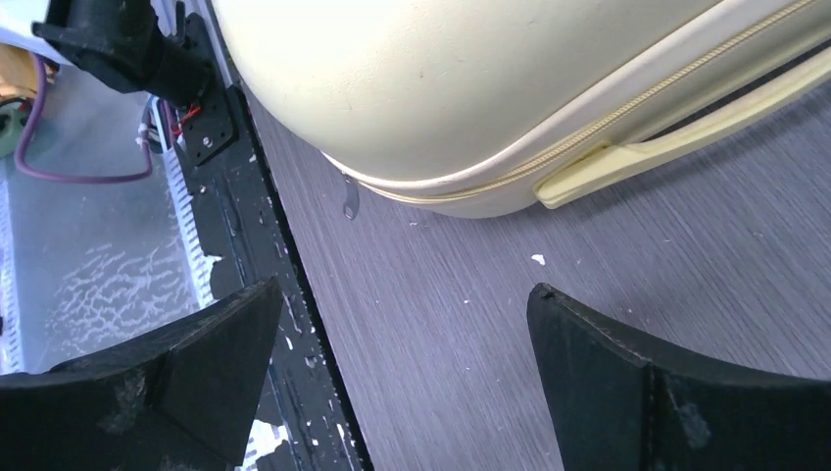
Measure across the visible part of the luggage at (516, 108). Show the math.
True size ≈ 23.5 cm
Endpoints: (267, 108), (777, 108)
Size in pixels = 777 − 267 = 510 px
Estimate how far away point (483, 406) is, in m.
0.308
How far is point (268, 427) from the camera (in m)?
0.384
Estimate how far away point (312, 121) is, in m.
0.169
